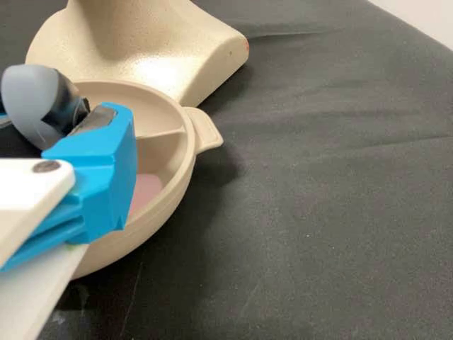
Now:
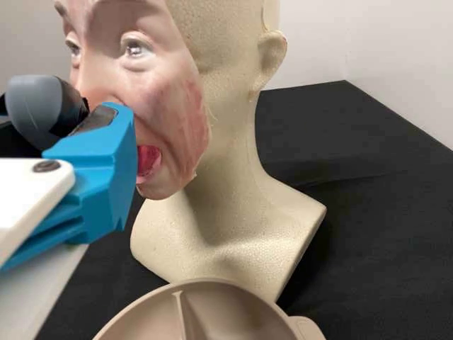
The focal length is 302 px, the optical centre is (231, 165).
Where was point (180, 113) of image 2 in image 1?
out of view
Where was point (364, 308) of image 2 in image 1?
[267, 124]
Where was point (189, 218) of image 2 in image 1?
[82, 29]
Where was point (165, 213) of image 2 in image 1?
[58, 31]
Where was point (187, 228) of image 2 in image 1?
[81, 41]
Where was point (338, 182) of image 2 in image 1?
[271, 37]
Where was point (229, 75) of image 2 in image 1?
out of view
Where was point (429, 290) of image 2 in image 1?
[333, 111]
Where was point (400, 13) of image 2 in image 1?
out of view
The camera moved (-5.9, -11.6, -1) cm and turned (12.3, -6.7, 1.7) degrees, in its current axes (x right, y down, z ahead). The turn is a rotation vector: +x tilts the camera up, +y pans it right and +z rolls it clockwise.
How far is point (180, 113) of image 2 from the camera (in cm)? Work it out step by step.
Match in image 1: out of view, so can't triangulate
Estimated depth: about 21.8 cm
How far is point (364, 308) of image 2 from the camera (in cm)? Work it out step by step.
Match in image 1: (267, 124)
Lens distortion: small
Without the rotation = (267, 124) rotated by (-12.3, 6.7, -1.7) degrees = (303, 187)
Shift in y = 187 - 308 = -121 px
Pixels from centre = 187 - 165 = 22 px
Depth = (focal length * move down - pixels from centre * move ahead) / shift = (302 * (-11.6) - 22 * (-1)) / (-121) = (-3503.2 - (-22)) / (-121) = -3481.2 / (-121) = 28.8 cm
